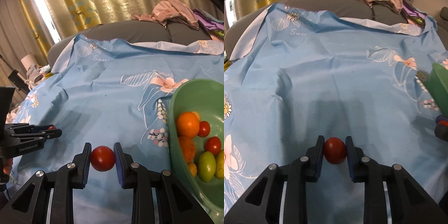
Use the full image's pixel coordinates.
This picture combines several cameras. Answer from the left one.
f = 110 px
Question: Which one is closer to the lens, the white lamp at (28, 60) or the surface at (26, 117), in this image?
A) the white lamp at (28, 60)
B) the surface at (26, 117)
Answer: B)

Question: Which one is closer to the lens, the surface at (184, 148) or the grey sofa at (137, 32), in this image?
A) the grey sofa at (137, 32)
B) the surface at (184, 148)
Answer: B)

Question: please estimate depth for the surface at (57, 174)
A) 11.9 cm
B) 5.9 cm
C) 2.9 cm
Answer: B)

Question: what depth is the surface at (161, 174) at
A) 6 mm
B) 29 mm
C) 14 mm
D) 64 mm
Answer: D)

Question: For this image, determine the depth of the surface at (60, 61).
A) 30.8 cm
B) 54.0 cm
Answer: B)

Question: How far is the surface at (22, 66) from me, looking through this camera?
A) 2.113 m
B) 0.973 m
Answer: B)

